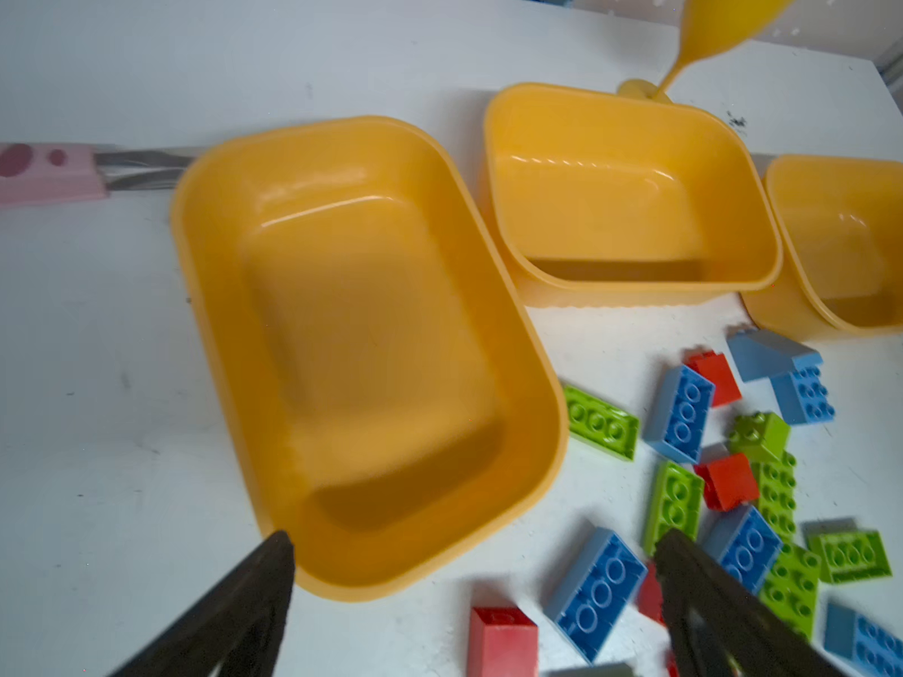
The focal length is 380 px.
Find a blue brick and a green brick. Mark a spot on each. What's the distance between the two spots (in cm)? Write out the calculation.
Blue brick: pixel (602, 581), depth ≈ 24.0 cm
Green brick: pixel (602, 424), depth ≈ 28.4 cm
Offset in the image plane ≈ 8.4 cm
Depth offset = 28.4 − 24.0 = 4.4 cm
Distance = √(offset in the image plane² + depth offset²) = √(8.4² + 4.4²) = 9.5 cm
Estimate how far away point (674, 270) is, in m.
0.355
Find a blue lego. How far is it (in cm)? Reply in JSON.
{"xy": [741, 541], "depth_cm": 27.5}
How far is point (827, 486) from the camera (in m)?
0.329
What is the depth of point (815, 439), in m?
0.341
